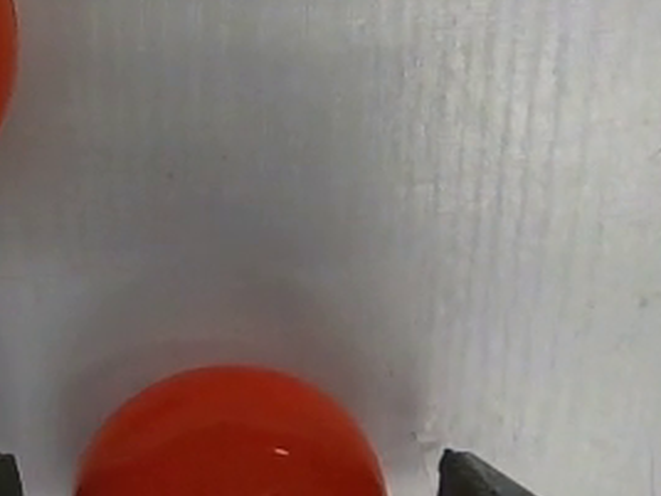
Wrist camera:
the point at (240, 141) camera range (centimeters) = 14.3
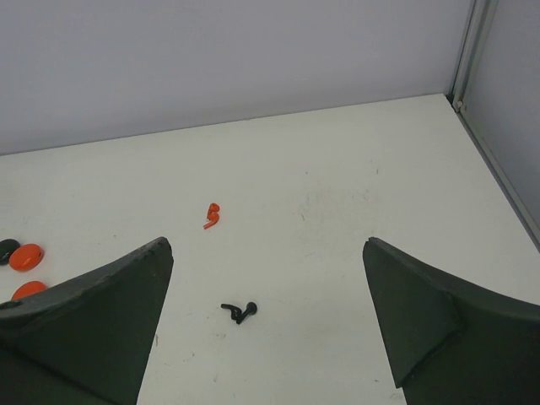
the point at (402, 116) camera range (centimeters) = 62.4
